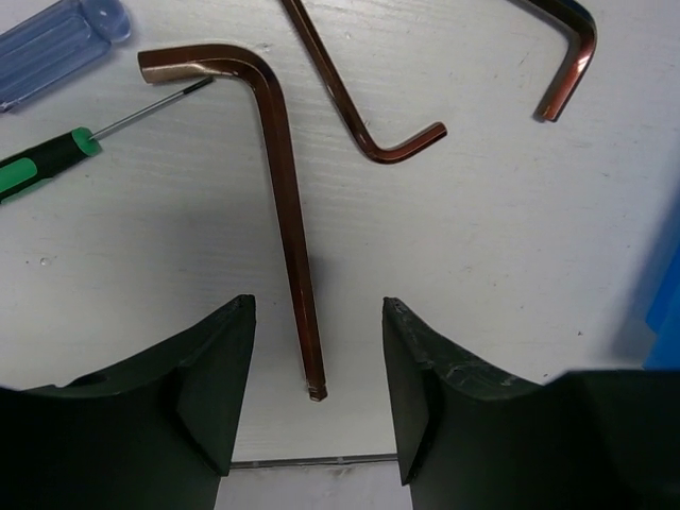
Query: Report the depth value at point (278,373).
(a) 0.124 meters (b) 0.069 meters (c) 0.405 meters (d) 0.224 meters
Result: d
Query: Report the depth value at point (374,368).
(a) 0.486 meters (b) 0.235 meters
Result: b
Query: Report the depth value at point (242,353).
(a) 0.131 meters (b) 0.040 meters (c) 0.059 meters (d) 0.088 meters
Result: a
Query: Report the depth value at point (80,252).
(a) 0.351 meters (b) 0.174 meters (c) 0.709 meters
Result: b
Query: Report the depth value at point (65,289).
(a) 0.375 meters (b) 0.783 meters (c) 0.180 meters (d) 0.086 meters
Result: c
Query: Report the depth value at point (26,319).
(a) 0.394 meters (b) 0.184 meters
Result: b
